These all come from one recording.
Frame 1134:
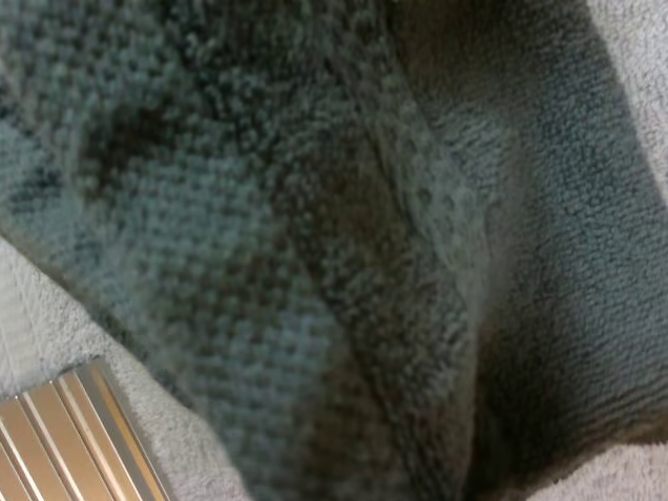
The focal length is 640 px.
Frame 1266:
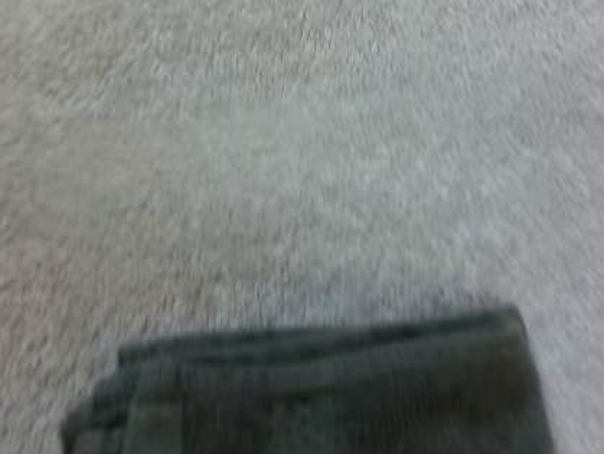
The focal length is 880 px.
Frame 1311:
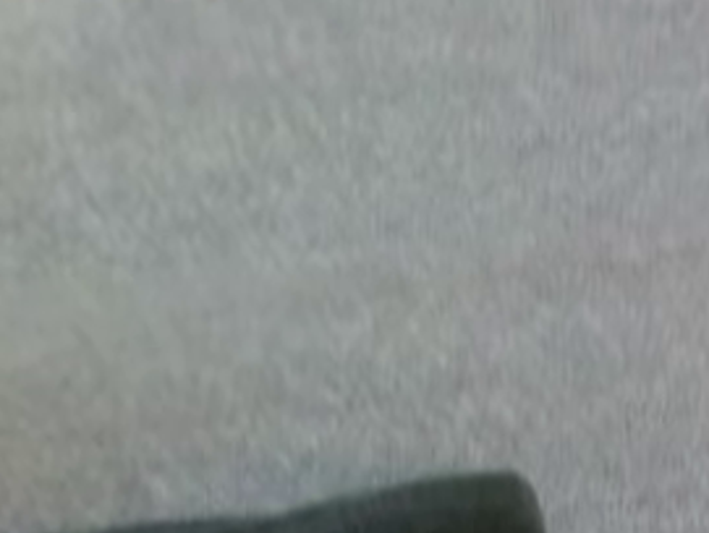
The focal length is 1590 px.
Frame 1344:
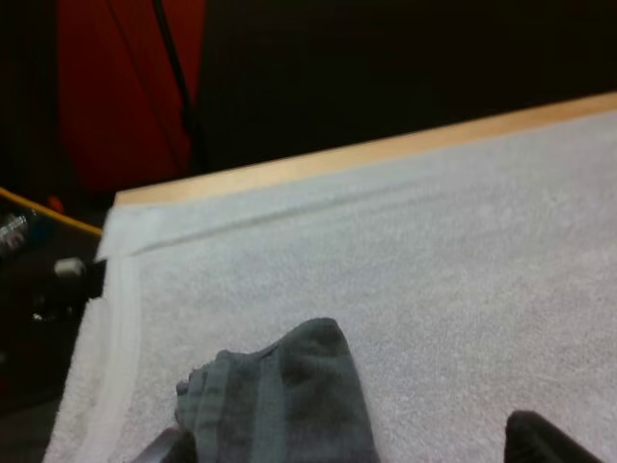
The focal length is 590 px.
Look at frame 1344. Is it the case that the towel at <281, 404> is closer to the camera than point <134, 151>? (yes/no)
Yes

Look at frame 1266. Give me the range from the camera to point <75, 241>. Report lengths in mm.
282 millimeters

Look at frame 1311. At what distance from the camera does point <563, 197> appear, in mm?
425 millimeters

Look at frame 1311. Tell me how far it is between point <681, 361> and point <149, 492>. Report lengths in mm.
139 millimeters

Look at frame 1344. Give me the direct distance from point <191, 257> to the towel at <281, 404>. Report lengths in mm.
250 millimeters

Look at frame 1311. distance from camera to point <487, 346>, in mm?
410 millimeters

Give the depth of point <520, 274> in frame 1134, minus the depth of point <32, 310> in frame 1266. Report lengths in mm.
-77 millimeters

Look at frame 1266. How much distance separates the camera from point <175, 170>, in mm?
282 millimeters

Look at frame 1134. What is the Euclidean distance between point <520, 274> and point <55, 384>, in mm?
187 millimeters

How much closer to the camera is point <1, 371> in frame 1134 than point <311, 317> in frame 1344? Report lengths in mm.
283 millimeters

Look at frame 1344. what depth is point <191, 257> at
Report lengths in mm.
637 millimeters

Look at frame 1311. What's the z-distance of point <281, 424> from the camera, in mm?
403 millimeters

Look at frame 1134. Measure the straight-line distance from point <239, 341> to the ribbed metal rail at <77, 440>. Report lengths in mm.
195 millimeters

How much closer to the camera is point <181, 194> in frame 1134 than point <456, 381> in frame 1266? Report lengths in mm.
152 millimeters

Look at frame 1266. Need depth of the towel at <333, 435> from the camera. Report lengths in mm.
250 millimeters

